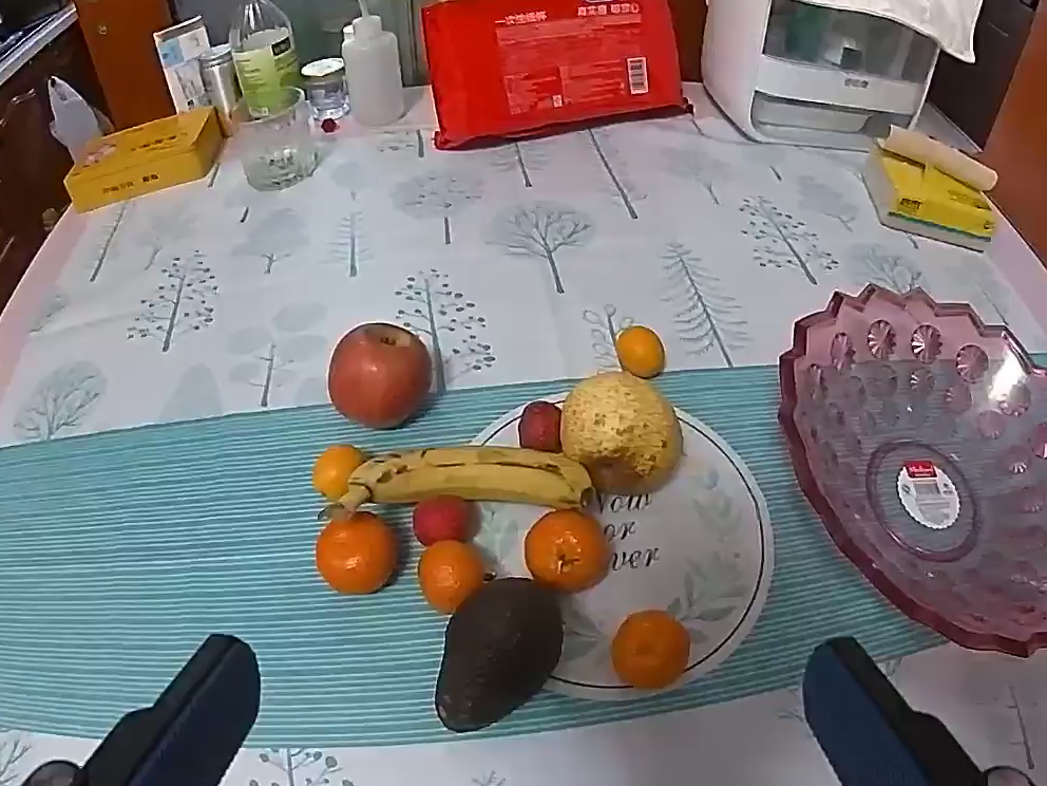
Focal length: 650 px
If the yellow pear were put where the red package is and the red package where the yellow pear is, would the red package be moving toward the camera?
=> yes
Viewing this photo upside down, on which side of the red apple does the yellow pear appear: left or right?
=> left
